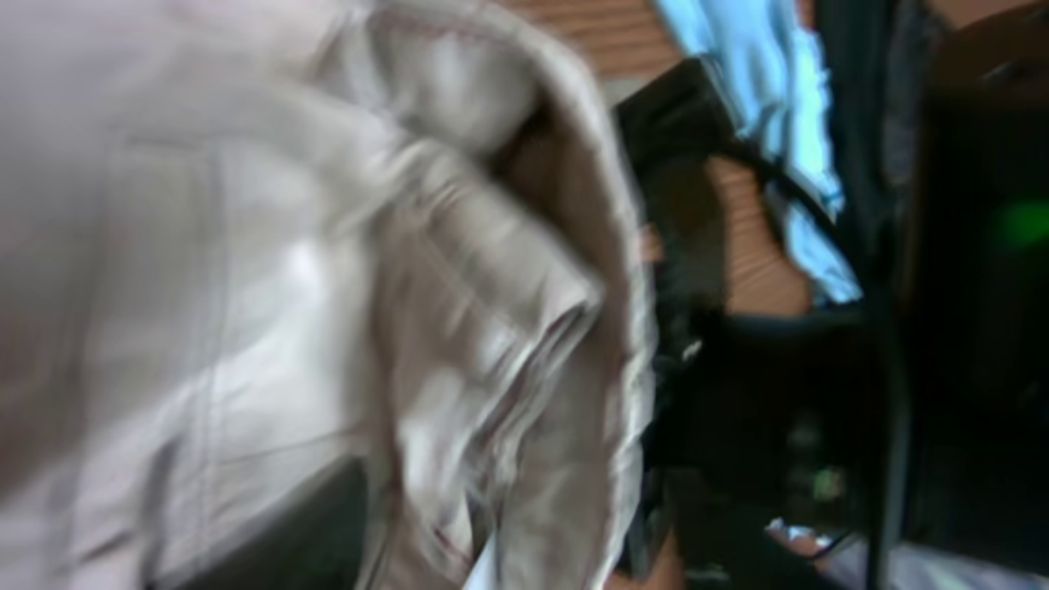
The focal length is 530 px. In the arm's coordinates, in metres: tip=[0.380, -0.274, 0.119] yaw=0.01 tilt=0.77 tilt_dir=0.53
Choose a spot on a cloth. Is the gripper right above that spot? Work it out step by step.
Cloth: at (748, 35)
Where the gripper would land: (305, 364)
Offset right in the image ≈ 0.265 m
Offset up in the image ≈ 0.171 m
Image right, in the arm's axes = (cos(yaw), sin(yaw)) = (cos(0.01), sin(0.01)) = (1.000, 0.010)
Image up, in the arm's axes = (-sin(yaw), cos(yaw)) = (-0.010, 1.000)
Move = offset right × image right + offset up × image up = 0.265 × (1.000, 0.010) + 0.171 × (-0.010, 1.000) = (0.263, 0.174) m
Goal = tip + move = (0.380, -0.274) + (0.263, 0.174) = (0.643, -0.100) m
Length of the move = √(0.263² + 0.174²) = 0.315 m
Lined up (within 0.02 m)? 0.315 ≥ 0.02, so no
